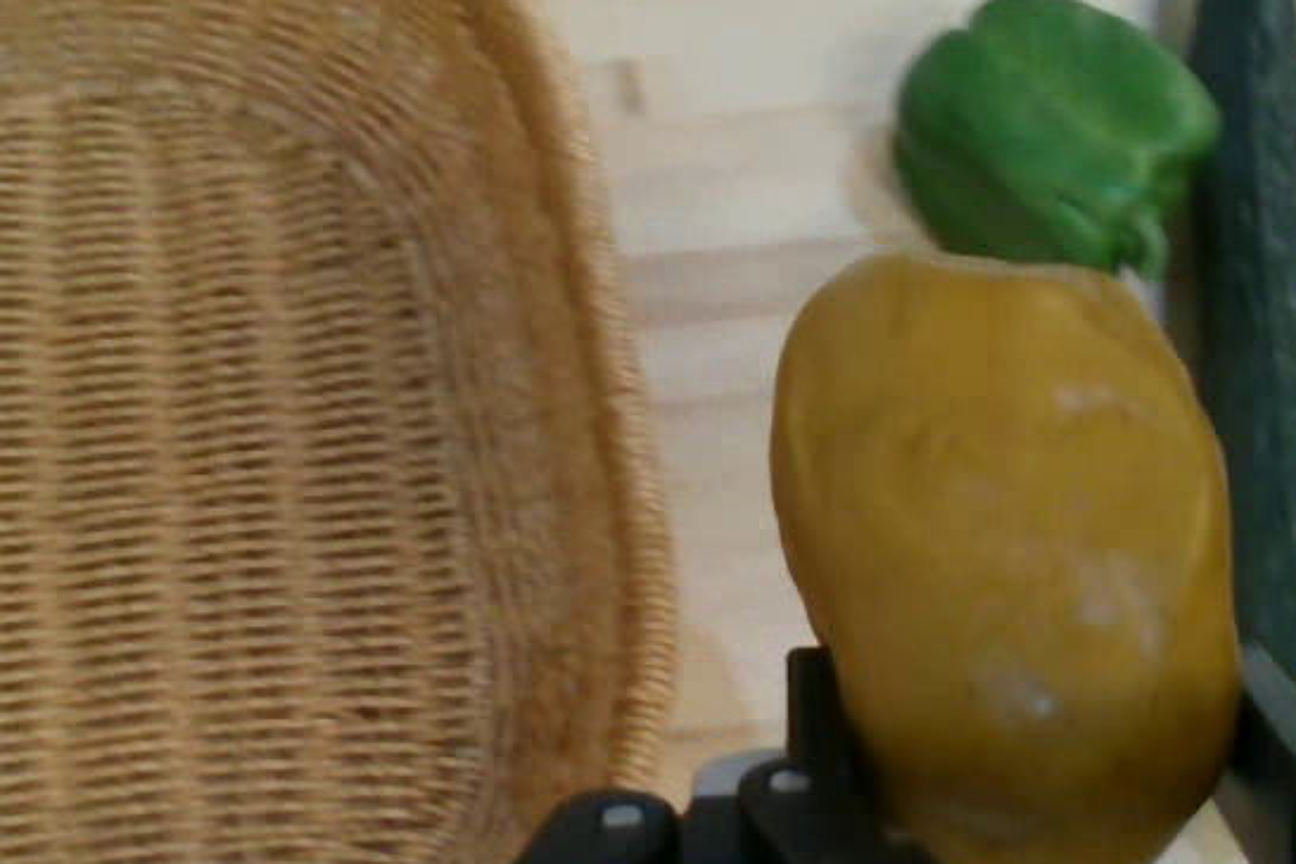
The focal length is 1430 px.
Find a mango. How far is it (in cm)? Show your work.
Location: (1009, 592)
Edge pixels: (798, 590), (1231, 558)
Size in the image = sqrt((1231 - 798)^2 + (590 - 558)^2) = 434 px
True size ≈ 4.9 cm
Distance from the camera = focal length * true size / size in the image = 1430 * 4.9 / 434 = 16.1 cm
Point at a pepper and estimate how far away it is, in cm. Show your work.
Location: (1057, 129)
Edge pixels: (895, 108), (1210, 151)
Size in the image = sqrt((1210 - 895)^2 + (151 - 108)^2) = 318 px
True size ≈ 8.5 cm
Distance from the camera = focal length * true size / size in the image = 1430 * 8.5 / 318 = 38.2 cm
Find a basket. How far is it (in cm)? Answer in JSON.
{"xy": [264, 475], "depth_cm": 37.7}
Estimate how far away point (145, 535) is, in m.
0.369
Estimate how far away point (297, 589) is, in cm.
36.7
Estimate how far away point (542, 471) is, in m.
0.365
